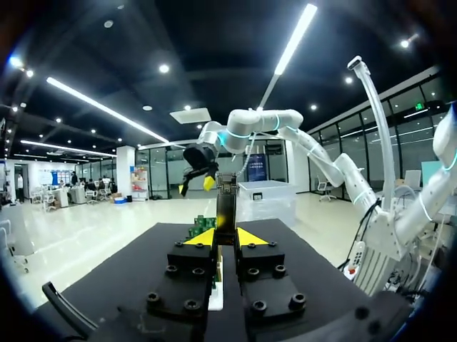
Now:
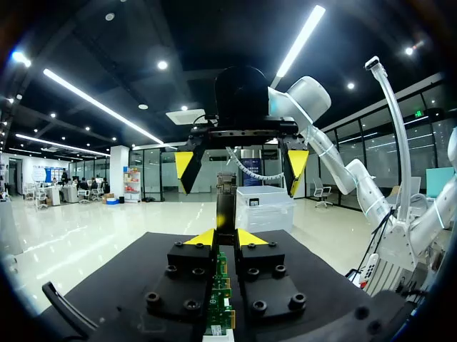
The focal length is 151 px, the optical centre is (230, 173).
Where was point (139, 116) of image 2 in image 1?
[143, 117]
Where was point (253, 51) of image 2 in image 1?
[251, 51]
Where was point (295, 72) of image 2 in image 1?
[293, 69]
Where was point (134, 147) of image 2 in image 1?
[140, 147]
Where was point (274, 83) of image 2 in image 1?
[273, 80]
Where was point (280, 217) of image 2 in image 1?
[283, 211]
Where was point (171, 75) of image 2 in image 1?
[173, 77]
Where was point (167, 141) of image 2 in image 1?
[172, 140]
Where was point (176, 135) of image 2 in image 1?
[181, 133]
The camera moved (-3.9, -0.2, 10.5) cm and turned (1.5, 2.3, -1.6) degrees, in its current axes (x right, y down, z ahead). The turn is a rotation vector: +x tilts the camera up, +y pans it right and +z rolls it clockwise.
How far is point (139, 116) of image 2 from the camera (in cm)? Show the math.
Same point in image 1: (143, 117)
Lens distortion: too large to triangulate
Depth by eye ≈ 333.4 cm
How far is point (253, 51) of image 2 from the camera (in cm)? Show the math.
Same point in image 1: (251, 51)
Lens distortion: too large to triangulate
Depth by eye ≈ 165.8 cm
